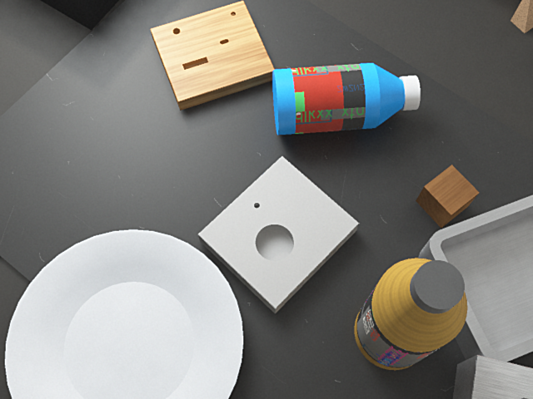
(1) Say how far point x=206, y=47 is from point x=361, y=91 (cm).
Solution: 15.9cm
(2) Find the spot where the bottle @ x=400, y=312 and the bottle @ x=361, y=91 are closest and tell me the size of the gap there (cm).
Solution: 14.6cm
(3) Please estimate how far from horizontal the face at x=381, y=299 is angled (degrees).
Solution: 60 degrees
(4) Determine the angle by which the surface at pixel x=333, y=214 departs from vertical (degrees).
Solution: 90 degrees
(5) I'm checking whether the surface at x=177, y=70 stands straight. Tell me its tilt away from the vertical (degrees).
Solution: 90 degrees
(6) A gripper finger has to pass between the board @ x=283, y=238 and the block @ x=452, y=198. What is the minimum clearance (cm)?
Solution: 6.0cm
